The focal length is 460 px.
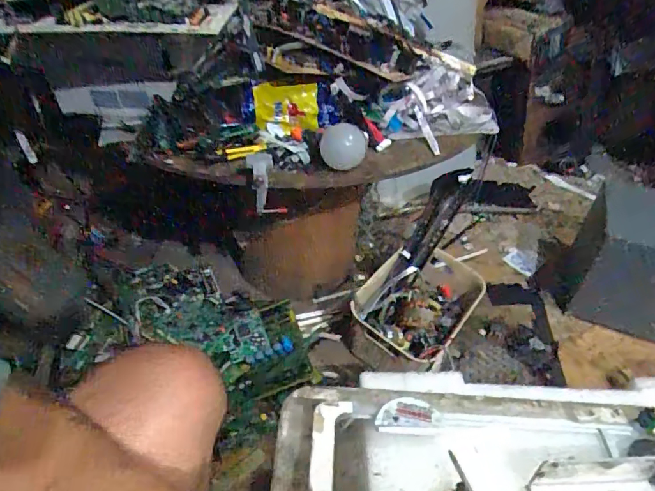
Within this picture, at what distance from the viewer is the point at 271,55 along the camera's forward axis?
0.68 meters

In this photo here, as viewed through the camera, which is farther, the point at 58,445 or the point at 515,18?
the point at 515,18

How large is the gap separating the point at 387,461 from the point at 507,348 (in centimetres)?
58.2

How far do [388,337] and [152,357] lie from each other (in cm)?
58.3

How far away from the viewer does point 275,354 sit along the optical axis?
91.8 centimetres

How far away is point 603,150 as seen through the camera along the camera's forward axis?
5.538ft

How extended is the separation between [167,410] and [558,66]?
1691 millimetres

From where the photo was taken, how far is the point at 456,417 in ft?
1.83

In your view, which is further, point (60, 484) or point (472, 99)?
point (472, 99)

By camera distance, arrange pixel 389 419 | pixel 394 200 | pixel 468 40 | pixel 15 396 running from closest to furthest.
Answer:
1. pixel 15 396
2. pixel 389 419
3. pixel 394 200
4. pixel 468 40

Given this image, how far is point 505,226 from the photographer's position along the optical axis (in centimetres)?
141.5

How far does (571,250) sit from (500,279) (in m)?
0.21

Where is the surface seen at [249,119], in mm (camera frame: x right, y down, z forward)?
(-119, -192, 693)

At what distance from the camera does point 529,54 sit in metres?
1.55

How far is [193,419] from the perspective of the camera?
0.39 meters

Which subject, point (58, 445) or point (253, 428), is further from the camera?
point (253, 428)

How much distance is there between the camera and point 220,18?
605mm

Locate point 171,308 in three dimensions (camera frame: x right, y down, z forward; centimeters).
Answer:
(-32.4, 13.1, 94.8)

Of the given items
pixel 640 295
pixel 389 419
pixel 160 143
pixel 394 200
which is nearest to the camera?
pixel 389 419

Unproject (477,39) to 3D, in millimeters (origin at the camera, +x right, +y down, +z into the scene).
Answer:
(495, -682, 1514)

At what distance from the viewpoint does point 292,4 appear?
0.83m

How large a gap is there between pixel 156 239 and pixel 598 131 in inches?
61.52

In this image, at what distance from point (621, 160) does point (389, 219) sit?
101.2cm
